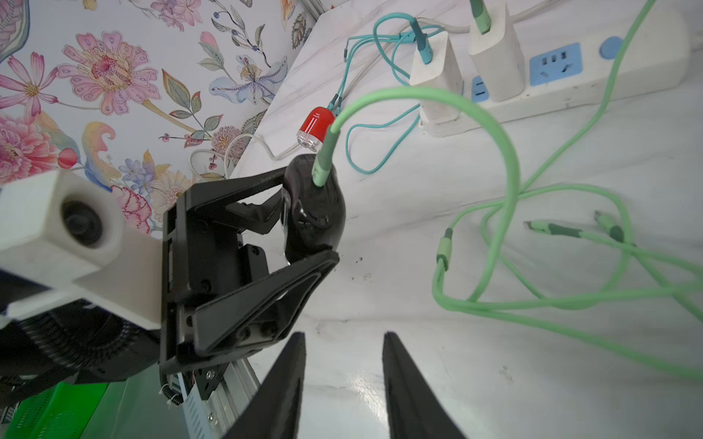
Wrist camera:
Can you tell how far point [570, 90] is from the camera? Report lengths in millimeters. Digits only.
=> 201
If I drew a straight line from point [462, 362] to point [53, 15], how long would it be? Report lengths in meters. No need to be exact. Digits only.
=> 0.79
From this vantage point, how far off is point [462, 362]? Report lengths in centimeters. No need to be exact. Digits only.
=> 20
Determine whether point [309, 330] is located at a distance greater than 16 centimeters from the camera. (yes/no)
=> Yes
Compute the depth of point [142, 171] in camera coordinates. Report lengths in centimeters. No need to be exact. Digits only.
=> 58
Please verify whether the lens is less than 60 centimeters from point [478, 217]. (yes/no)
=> Yes
